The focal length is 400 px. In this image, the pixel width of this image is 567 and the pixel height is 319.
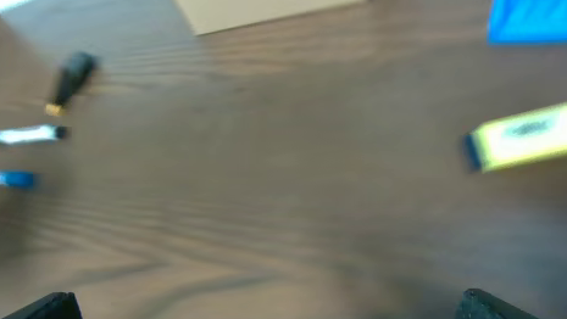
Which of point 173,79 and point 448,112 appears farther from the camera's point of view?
point 173,79

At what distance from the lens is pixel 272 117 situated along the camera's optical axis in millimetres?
313

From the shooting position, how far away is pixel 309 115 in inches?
11.80

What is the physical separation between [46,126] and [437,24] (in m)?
0.393

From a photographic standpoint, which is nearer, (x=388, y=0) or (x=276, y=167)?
(x=276, y=167)

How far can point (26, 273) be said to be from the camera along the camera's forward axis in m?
0.314

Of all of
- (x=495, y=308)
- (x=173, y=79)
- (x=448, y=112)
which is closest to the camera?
(x=495, y=308)

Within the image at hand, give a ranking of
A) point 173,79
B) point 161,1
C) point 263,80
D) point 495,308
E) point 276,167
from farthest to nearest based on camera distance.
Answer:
1. point 161,1
2. point 173,79
3. point 263,80
4. point 276,167
5. point 495,308

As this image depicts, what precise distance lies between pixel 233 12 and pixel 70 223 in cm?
25.2

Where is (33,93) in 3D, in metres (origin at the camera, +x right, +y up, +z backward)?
(-0.342, 0.091, -0.524)

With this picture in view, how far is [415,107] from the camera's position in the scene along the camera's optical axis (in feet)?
0.875

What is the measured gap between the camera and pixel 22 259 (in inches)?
12.85

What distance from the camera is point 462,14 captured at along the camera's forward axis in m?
0.302

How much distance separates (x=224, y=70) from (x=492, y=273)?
28.0cm

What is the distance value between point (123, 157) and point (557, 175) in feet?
1.060

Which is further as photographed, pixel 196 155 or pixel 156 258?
pixel 196 155

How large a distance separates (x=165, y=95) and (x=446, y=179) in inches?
10.89

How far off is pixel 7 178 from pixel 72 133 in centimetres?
7.8

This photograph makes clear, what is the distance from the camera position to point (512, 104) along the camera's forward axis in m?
0.242

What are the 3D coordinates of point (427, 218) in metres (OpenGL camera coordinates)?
(0.078, -0.032, -0.218)

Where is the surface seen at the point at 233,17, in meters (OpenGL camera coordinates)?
(-0.051, 0.143, -0.402)

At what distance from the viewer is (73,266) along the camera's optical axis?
298 millimetres

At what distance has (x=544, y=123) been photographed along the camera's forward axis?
0.686 feet
